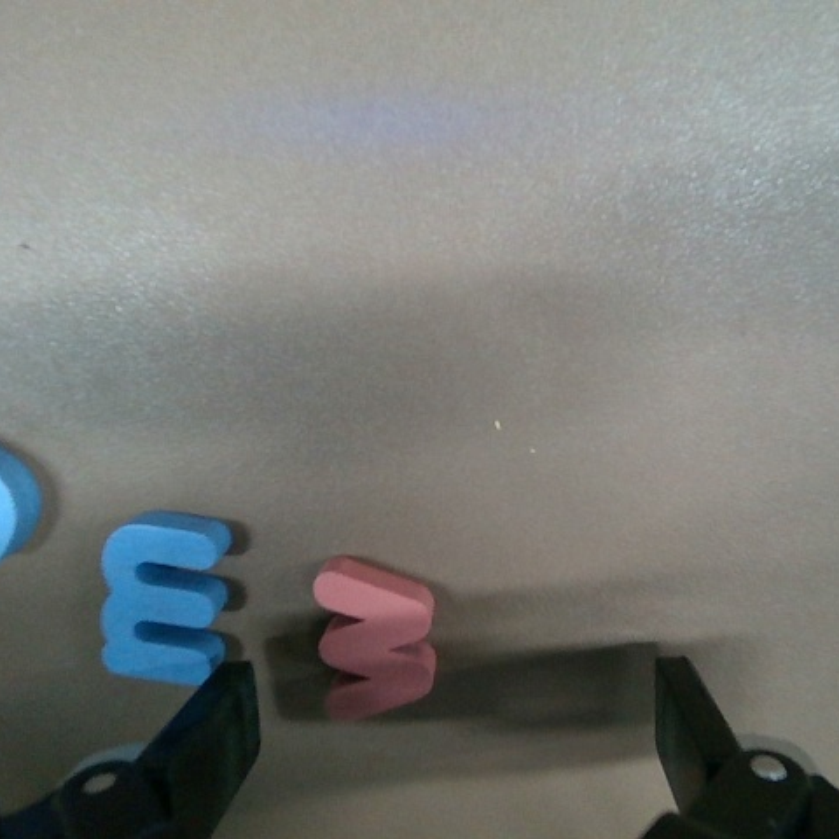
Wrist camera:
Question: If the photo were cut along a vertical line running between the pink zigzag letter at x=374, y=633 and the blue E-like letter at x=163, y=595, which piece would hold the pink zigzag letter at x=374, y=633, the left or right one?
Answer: Right

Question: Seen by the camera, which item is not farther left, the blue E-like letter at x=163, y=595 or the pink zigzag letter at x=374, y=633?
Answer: The pink zigzag letter

